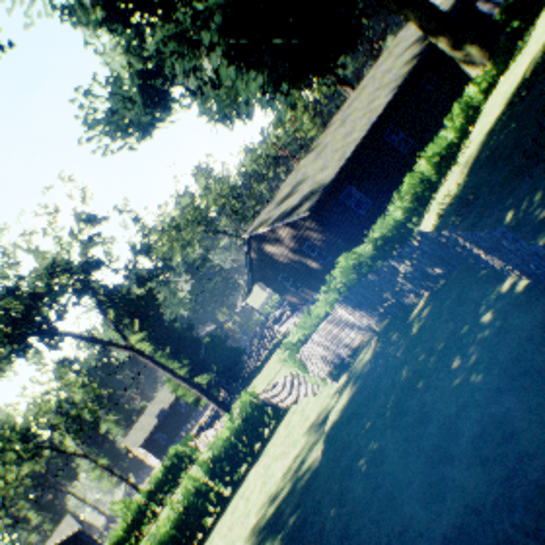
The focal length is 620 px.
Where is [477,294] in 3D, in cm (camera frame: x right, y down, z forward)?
(370, 43, 1123)

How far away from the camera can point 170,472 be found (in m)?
49.8

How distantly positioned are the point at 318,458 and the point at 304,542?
4.06 meters

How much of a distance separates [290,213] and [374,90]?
11256mm

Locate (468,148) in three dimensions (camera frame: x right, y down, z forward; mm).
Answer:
(6047, -3775, 19510)

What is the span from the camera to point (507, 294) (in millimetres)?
10103

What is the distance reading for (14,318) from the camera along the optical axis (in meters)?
38.6

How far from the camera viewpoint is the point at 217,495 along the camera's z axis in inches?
1029

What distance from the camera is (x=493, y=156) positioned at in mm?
15173

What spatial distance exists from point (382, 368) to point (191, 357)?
39.9 meters

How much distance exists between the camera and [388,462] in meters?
11.4

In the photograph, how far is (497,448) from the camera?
8.18m

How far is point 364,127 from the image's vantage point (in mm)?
34485

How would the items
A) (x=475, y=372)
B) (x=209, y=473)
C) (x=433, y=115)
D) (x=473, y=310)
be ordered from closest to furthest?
(x=475, y=372) < (x=473, y=310) < (x=209, y=473) < (x=433, y=115)

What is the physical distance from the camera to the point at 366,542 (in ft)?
33.4

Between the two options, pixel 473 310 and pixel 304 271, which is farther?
pixel 304 271

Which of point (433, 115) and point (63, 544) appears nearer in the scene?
point (433, 115)

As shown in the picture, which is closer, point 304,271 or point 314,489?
point 314,489

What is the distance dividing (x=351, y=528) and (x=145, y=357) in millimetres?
31137

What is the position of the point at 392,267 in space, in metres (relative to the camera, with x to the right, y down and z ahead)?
(2.76, -0.08, 14.41)

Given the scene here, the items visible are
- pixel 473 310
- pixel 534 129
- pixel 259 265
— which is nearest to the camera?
pixel 473 310

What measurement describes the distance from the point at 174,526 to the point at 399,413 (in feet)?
54.7

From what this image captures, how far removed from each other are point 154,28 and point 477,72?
51.1 feet
